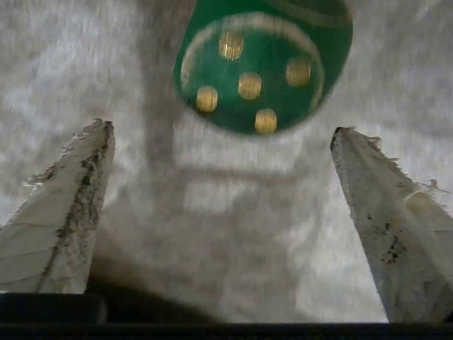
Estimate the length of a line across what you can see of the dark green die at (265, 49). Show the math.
True span ≈ 4.9 cm
Opposite edges: (189, 22), (338, 76)
Span in the image = √((338 - 189)² + (76 - 22)²) = 158 px
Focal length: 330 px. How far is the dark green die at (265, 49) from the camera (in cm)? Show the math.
Depth = focal length · true span / span in the image = 330 · 4.9 / 158 = 10.2 cm
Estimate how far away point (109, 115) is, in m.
0.20
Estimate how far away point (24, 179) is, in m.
0.27
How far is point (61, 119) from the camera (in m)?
0.21
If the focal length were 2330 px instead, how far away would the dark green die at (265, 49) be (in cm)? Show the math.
Depth = focal length · true span / span in the image = 2330 · 4.9 / 158 = 72.3 cm
